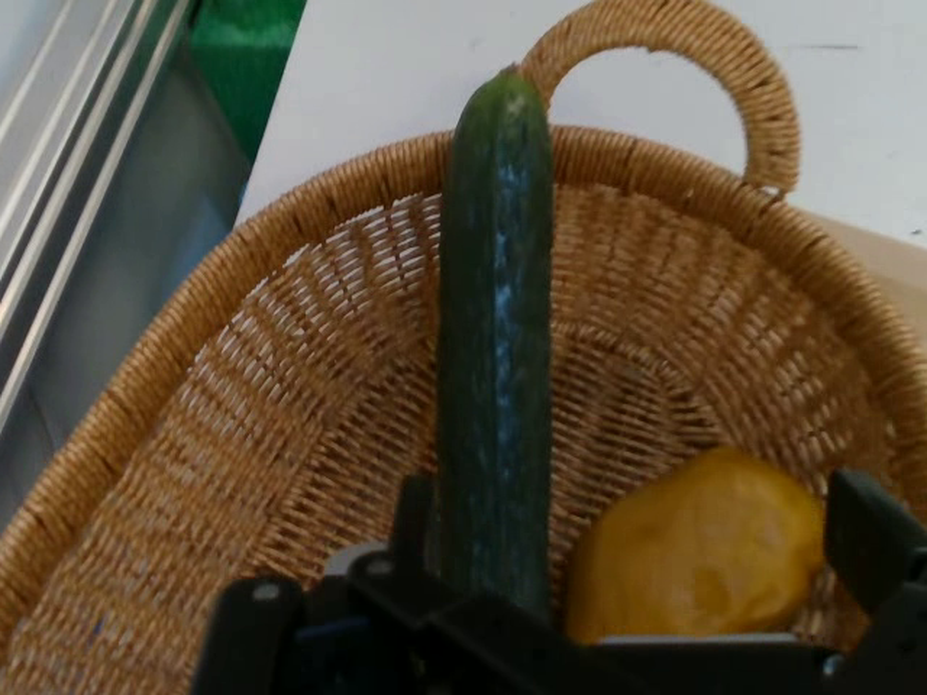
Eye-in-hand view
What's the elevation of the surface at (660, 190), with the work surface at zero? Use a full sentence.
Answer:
Relative to the work surface, the height of the surface at (660, 190) is 3.3 in.
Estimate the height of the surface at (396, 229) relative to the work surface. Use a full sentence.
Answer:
The surface at (396, 229) is 2.9 in above the work surface.
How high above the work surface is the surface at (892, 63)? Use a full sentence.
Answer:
Relative to the work surface, the height of the surface at (892, 63) is 0.0 in.
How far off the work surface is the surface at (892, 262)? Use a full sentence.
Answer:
Measured up from the work surface, the surface at (892, 262) is at 0.7 in.
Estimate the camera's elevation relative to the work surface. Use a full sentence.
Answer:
The lens's height over the work surface is 13.8 in.
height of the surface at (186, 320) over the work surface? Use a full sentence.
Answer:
Measured up from the work surface, the surface at (186, 320) is at 4.1 in.
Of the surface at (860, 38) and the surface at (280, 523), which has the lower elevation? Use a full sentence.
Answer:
The one that's lower is the surface at (860, 38).
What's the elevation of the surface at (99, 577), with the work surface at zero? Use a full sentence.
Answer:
The surface at (99, 577) is 2.9 in above the work surface.
